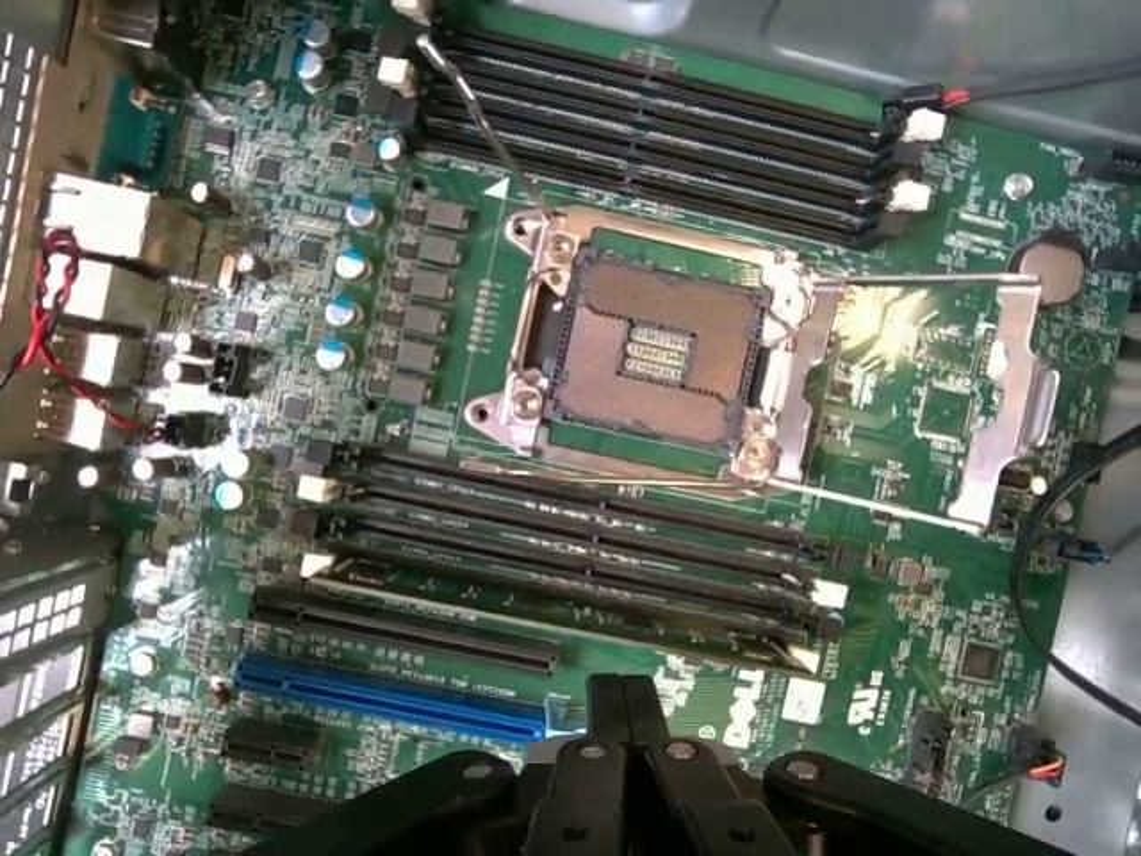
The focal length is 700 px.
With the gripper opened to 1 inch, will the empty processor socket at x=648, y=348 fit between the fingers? no
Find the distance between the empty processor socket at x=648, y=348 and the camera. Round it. 8 inches from the camera.
